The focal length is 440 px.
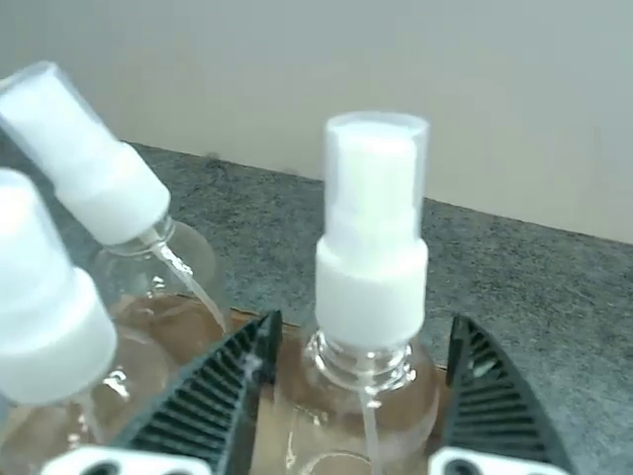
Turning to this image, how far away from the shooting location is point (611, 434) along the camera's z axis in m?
0.187

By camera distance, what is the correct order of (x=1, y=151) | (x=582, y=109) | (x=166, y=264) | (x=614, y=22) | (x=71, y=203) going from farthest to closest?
1. (x=1, y=151)
2. (x=582, y=109)
3. (x=614, y=22)
4. (x=166, y=264)
5. (x=71, y=203)

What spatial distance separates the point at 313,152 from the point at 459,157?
0.101 m

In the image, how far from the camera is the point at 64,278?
77mm

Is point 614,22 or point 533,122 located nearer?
point 614,22

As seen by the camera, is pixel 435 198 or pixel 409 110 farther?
pixel 435 198

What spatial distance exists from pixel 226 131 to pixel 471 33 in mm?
181

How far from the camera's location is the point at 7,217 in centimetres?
6.8

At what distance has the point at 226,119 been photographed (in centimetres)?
32.6

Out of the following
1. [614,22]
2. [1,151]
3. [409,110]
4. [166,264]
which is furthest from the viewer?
[1,151]

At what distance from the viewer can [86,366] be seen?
0.283 ft

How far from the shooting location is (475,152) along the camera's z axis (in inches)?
11.01

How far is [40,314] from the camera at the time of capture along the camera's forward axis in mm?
76

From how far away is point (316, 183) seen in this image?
0.326 meters

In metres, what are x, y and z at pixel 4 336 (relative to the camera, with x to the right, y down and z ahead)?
(-0.055, 0.017, 0.076)

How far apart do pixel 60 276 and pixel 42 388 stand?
0.025m

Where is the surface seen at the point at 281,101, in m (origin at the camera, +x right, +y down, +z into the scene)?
(-0.031, -0.092, 0.302)

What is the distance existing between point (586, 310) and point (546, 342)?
3.6cm

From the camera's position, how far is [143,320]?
0.134 meters

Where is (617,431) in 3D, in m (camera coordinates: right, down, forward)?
(0.123, 0.082, 0.188)

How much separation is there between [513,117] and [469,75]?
0.117 ft

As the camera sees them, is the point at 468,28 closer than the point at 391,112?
Yes

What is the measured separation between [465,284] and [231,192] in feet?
0.557
